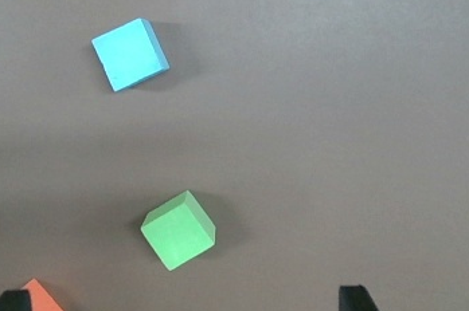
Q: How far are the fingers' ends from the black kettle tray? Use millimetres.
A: I can't spot any black kettle tray.
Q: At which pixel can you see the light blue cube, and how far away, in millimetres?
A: (128, 54), 559 mm
